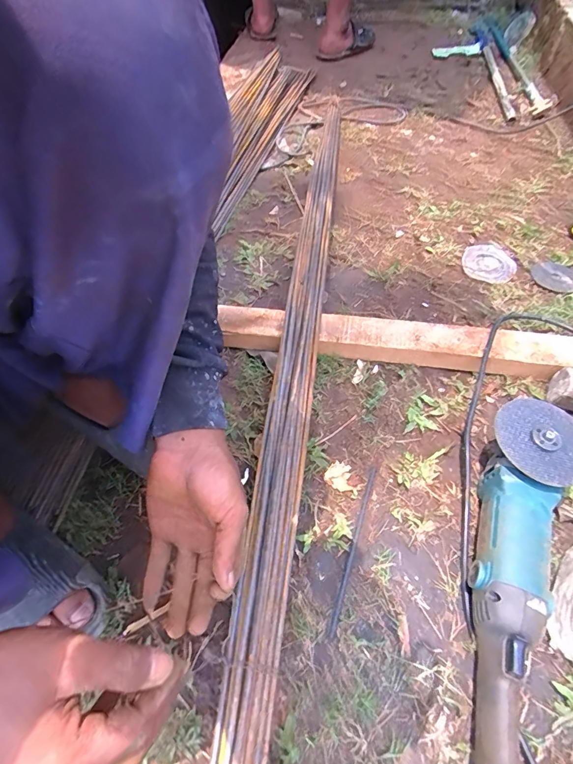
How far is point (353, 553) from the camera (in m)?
0.43
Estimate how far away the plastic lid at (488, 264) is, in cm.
69.3
